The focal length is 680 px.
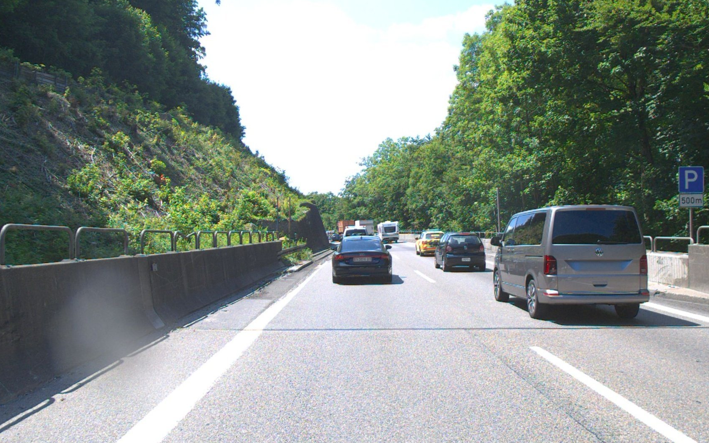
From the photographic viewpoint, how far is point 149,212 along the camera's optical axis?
35.0 metres

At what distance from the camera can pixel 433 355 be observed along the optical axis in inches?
339

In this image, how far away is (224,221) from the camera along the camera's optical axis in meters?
38.4

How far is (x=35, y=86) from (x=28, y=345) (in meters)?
42.0

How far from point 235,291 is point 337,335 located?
7.75 m

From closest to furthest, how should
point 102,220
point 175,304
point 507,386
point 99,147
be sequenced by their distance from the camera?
point 507,386, point 175,304, point 102,220, point 99,147

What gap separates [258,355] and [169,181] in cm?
3209

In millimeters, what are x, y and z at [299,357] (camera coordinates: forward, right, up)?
(8491, -686, -1617)

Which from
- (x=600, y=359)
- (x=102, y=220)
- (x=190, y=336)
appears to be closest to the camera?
(x=600, y=359)

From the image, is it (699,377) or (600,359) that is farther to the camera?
(600,359)

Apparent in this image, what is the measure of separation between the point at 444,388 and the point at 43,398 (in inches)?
150

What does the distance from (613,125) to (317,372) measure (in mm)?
25790

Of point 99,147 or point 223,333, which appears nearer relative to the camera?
point 223,333

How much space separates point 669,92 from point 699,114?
2922 millimetres

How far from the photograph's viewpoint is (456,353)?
876 cm

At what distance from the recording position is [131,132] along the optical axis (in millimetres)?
45643

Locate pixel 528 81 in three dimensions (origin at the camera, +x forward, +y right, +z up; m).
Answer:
(29.78, 7.66, 5.87)

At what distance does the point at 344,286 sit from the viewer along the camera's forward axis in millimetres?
20224

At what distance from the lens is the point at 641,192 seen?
3123 centimetres

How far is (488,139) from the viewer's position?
52.4 metres

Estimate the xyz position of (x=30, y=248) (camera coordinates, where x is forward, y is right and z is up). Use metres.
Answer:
(22.51, -10.70, -0.84)

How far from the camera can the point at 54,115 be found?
39.5m

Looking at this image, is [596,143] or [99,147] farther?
[99,147]
